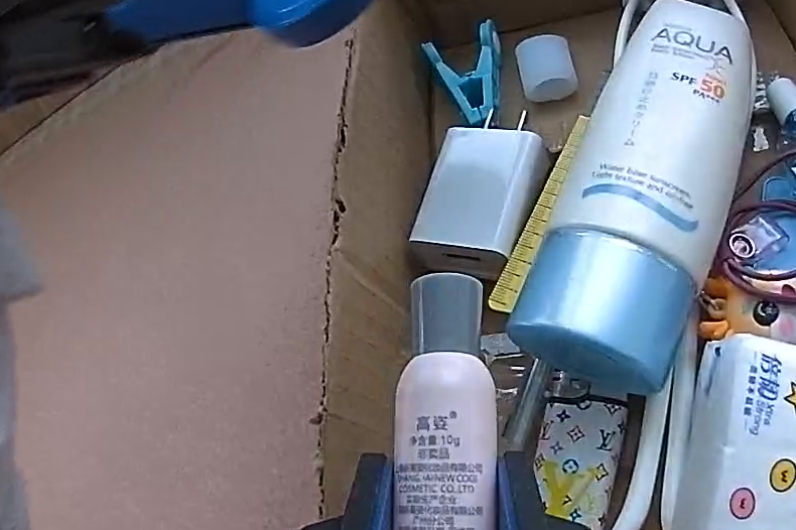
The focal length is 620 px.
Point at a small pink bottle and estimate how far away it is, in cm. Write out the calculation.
Pixel: (445, 490)
Edges: (393, 453), (498, 456)
Apparent span = √((498 − 393)² + (456 − 453)²) = 105 px
Physical span ≈ 1.9 cm
Depth = focal length × physical span / apparent span = 620 × 1.9 / 105 = 11.2 cm
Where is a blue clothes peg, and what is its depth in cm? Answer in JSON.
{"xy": [489, 68], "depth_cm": 23.0}
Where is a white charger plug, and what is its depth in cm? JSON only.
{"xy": [476, 208], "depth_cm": 19.4}
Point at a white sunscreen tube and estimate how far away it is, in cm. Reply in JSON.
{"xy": [642, 187], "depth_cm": 15.0}
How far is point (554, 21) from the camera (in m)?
0.252
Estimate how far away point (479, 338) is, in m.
0.124
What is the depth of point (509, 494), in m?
0.103
